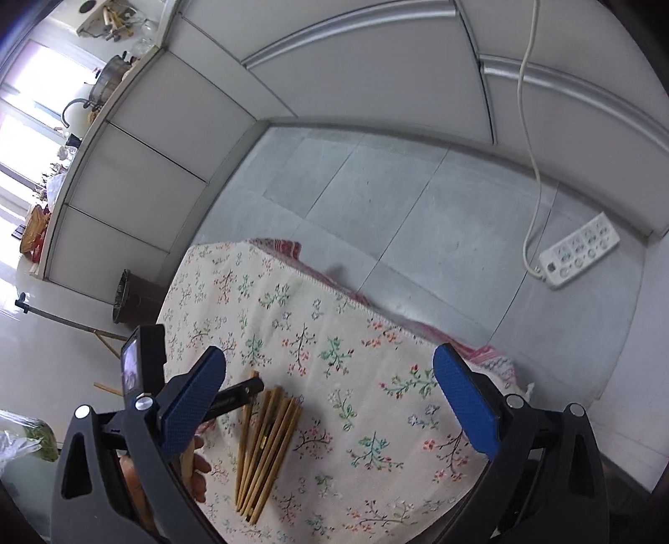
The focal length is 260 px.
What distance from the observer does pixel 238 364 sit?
1.117ft

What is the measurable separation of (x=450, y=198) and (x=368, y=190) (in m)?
0.230

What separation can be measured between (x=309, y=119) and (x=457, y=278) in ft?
2.553

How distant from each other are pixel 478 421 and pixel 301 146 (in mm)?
1051

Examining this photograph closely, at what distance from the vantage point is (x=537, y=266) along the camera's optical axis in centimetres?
37.7

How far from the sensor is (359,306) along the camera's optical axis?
0.283 m

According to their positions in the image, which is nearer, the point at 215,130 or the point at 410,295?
the point at 410,295

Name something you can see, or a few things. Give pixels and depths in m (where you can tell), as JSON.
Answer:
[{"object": "dark bin", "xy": [129, 301], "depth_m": 0.861}, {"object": "white power strip", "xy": [578, 255]}]

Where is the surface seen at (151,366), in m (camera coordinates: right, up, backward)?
(-0.156, -0.078, -0.175)

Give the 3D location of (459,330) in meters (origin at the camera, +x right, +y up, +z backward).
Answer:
(0.246, -0.102, -0.440)

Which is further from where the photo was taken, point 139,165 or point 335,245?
point 139,165

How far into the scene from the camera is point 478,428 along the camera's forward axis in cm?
6.6

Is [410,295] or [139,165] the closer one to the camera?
[410,295]

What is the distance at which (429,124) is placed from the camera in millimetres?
499

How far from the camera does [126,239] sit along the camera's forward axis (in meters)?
0.952

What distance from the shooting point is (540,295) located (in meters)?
0.363

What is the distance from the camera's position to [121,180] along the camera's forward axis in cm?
81.2

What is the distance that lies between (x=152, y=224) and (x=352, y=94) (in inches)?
41.75
